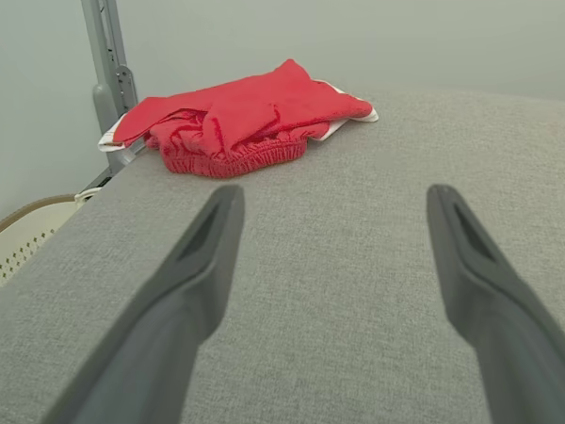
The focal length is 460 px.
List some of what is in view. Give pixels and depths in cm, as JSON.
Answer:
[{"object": "red garment", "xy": [241, 119], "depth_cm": 38.3}]

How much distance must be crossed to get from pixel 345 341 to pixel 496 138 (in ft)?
0.880

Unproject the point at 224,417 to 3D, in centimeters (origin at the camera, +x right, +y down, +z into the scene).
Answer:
(-2.8, 10.2, 23.9)

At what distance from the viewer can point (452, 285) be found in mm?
86

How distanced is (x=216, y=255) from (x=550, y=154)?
39.6 cm

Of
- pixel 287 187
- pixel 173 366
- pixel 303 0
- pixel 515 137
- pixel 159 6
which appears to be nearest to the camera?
pixel 173 366

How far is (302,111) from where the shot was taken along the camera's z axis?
1.341 feet

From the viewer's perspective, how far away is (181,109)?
44.3 cm

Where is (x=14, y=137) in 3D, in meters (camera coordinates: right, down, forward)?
(-0.392, -0.111, 0.696)

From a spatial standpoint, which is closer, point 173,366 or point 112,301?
point 173,366

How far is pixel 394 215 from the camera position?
0.329m

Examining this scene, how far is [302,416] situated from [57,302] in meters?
0.164

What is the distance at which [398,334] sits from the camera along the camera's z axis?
10.15 inches

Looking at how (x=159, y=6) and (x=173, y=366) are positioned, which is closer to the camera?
(x=173, y=366)

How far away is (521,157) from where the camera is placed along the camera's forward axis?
1.258 feet

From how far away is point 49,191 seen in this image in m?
0.792

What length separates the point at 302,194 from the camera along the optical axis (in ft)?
1.161

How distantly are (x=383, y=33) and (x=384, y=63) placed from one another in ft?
0.185
